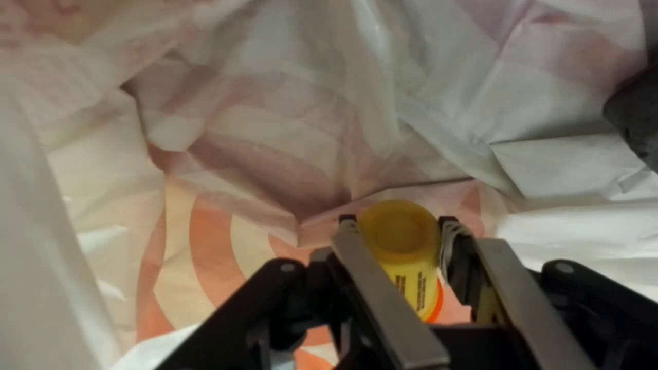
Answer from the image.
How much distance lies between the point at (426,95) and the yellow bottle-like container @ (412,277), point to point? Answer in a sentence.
The distance from the point at (426,95) to the yellow bottle-like container @ (412,277) is 0.073 m.
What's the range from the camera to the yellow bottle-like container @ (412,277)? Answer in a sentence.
The range from the camera to the yellow bottle-like container @ (412,277) is 0.152 m.
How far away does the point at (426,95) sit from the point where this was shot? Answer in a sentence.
The camera sees the point at (426,95) at a depth of 0.151 m.
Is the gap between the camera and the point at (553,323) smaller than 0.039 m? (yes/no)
No
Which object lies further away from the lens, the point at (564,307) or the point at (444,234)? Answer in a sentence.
Checking the point at (564,307) against the point at (444,234), the farther from the camera turns out to be the point at (444,234).
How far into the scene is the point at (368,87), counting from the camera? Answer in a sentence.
The distance from the camera to the point at (368,87) is 0.147 m.
